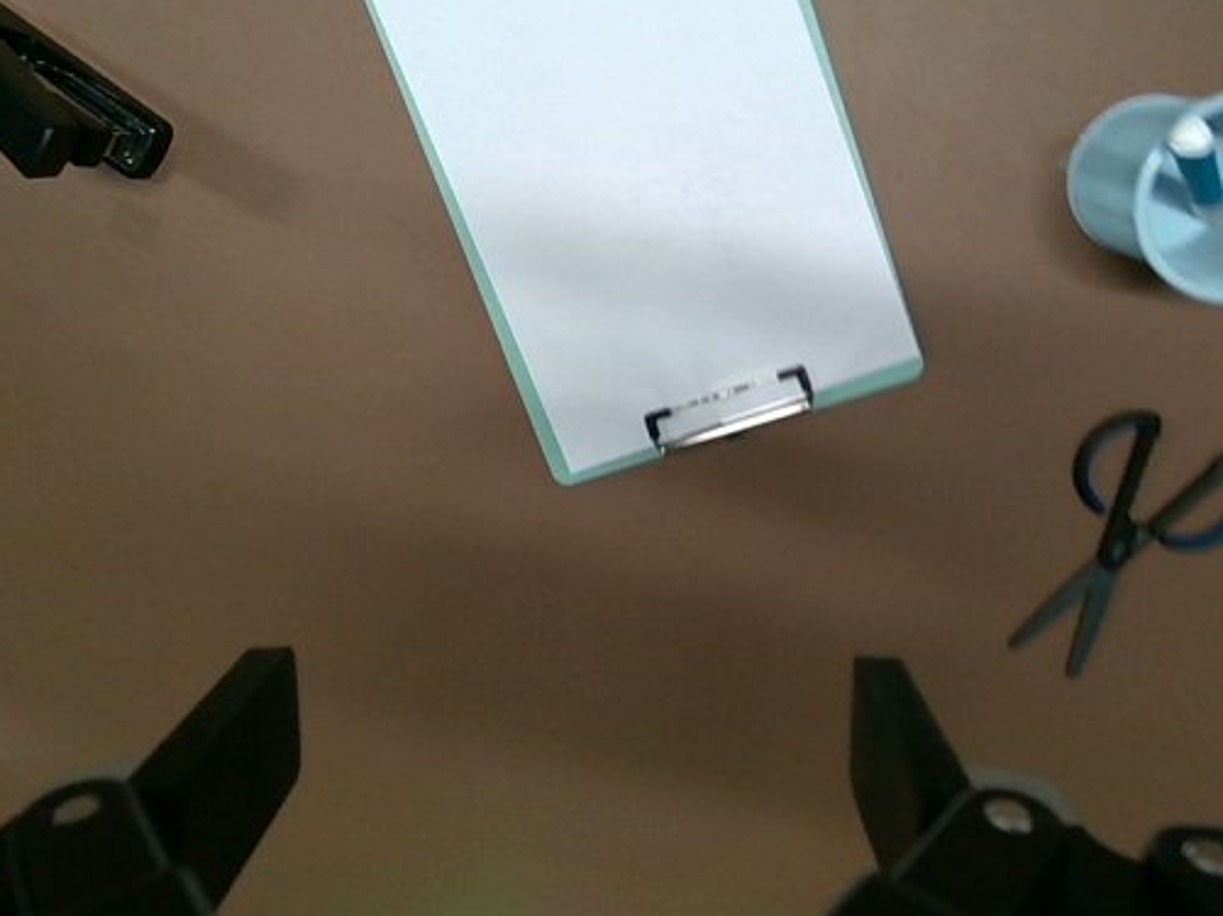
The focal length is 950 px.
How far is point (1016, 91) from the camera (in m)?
0.49
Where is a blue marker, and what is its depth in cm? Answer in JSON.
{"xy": [1190, 140], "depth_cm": 37.6}
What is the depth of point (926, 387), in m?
0.52
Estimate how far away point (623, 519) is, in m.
0.56
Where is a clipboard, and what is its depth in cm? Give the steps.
Pixel: (604, 47)
Endpoints: (449, 213), (838, 90)
Apparent span = sqrt((838 - 449)**2 + (213 - 90)**2) = 408 px
Actual span ~ 22.2 cm
Depth = focal length * actual span / apparent span = 950 * 22.2 / 408 = 51.7 cm
